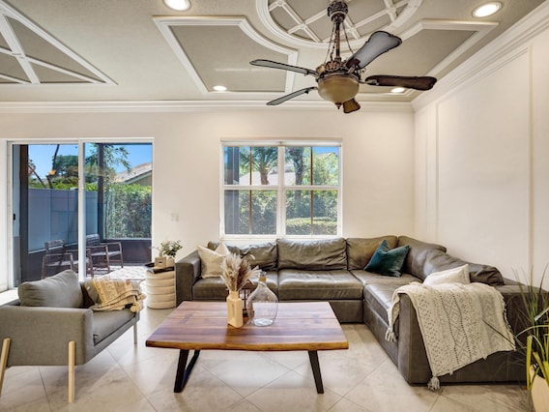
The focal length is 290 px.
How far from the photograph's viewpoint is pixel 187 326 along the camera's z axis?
6.97ft

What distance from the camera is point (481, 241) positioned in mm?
2861

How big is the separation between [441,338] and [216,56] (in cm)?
317

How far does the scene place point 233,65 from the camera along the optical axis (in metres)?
3.08

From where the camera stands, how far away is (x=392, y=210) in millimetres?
4227

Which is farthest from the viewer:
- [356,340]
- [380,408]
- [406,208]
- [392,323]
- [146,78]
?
[406,208]

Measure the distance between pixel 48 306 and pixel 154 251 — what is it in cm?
212

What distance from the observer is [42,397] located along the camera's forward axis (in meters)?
2.02

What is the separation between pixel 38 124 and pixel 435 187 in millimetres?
5750

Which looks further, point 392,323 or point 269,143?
point 269,143

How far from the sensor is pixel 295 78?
3.37 m

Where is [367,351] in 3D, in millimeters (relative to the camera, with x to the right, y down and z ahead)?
(851, 1323, 2581)

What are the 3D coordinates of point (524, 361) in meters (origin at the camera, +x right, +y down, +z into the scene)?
(1.84, 1.14, 2.06)

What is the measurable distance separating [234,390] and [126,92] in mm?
3780

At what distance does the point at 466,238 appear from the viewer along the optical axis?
310 centimetres

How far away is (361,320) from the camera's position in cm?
318

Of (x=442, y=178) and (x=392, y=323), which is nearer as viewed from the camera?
(x=392, y=323)

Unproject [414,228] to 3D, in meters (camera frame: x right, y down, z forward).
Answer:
(2.08, 0.34, 4.21)

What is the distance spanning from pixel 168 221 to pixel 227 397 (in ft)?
9.35

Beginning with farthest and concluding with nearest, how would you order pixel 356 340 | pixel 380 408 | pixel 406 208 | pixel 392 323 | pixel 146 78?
pixel 406 208, pixel 146 78, pixel 356 340, pixel 392 323, pixel 380 408

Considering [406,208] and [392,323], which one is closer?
[392,323]

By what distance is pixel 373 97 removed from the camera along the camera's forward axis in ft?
13.0

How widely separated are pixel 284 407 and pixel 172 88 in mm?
3669
